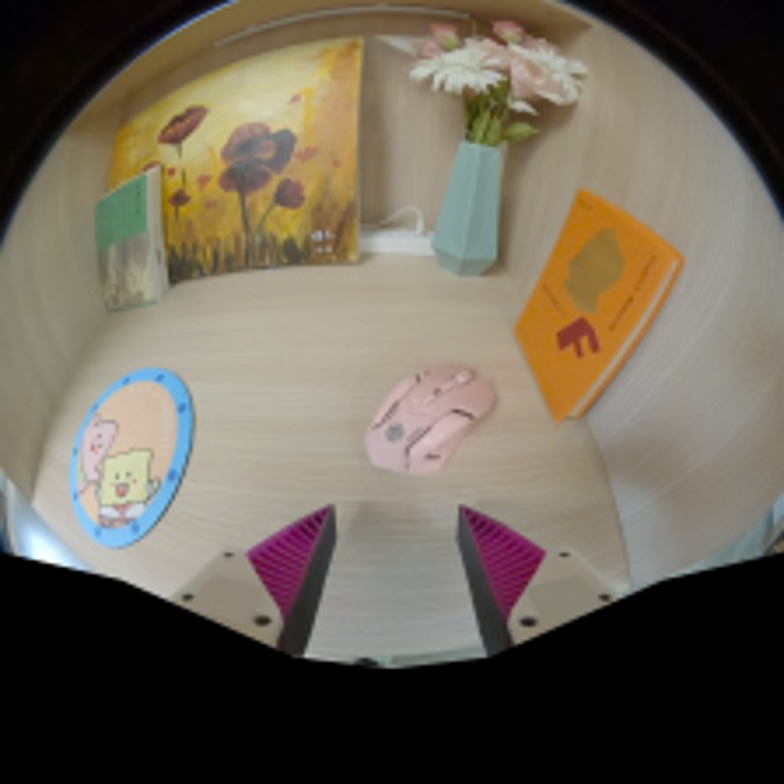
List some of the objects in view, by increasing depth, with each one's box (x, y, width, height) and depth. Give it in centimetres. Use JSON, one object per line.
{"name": "orange book", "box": [514, 189, 168, 231], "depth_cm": 18.2}
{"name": "pink computer mouse", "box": [364, 364, 133, 112], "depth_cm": 21.5}
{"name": "teal vase", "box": [430, 140, 74, 136], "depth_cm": 35.8}
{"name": "white power strip", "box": [360, 228, 74, 28], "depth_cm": 43.3}

